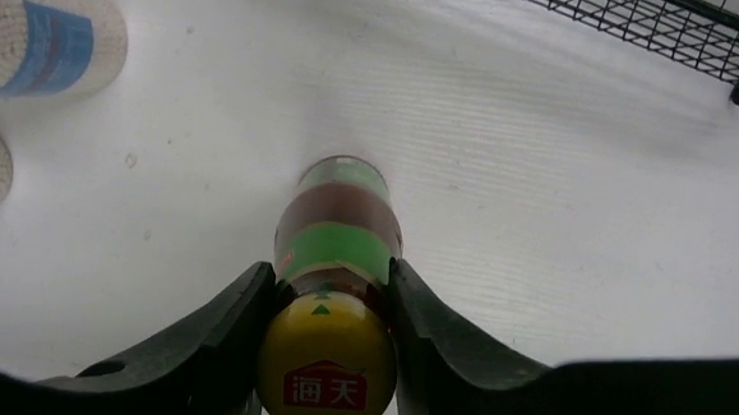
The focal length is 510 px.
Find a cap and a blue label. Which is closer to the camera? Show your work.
Cap: at (326, 367), depth ~ 10.9 cm
Blue label: at (59, 36), depth ~ 21.4 cm
Compare the depths: 10.9 < 21.4
Closer to the camera: cap
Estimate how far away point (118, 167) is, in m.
0.295
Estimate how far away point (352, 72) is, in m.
0.280
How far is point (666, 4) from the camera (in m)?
0.268
